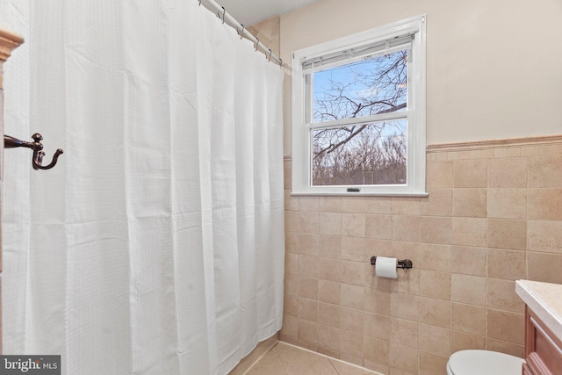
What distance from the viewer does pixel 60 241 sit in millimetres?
809

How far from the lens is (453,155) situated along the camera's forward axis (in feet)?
4.94

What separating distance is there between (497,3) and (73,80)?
6.48 feet

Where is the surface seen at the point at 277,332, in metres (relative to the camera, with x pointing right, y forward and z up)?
(-0.02, 2.09, -1.12)

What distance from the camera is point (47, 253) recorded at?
792 mm

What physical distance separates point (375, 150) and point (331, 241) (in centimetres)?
69

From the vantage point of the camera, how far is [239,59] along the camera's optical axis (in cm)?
159

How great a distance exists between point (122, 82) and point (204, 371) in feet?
4.24

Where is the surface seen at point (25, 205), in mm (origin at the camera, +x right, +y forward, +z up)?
(-688, 724, -47)

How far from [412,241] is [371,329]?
2.09 feet

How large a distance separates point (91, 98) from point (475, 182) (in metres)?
1.79

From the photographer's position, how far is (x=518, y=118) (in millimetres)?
1371

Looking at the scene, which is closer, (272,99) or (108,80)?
(108,80)

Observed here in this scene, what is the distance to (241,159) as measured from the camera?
5.25ft

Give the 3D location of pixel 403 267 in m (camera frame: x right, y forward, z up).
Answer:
(0.73, 1.60, -0.48)

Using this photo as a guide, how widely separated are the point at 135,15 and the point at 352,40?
133 cm

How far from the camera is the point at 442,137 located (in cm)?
154

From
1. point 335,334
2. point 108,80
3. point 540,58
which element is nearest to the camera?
point 108,80

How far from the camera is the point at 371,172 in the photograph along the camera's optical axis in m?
1.82

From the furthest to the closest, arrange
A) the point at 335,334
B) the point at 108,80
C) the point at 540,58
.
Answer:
1. the point at 335,334
2. the point at 540,58
3. the point at 108,80

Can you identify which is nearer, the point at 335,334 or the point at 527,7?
the point at 527,7

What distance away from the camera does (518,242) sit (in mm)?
1363

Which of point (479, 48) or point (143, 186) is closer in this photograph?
point (143, 186)
